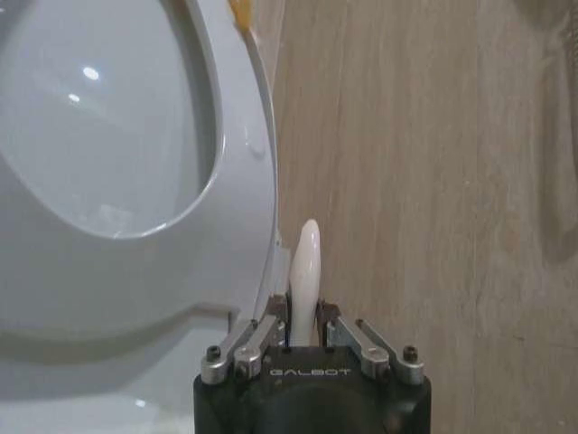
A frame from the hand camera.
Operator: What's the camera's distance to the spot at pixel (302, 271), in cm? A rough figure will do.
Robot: 21 centimeters.
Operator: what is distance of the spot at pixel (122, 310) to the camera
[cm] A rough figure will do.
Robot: 26 centimeters.
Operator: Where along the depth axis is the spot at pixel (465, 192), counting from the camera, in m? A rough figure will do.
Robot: 0.51 meters.
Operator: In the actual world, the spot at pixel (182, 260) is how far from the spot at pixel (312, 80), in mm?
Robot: 654 millimeters.
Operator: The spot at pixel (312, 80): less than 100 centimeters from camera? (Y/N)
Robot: Y.
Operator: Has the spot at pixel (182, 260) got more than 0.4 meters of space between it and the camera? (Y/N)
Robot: N.
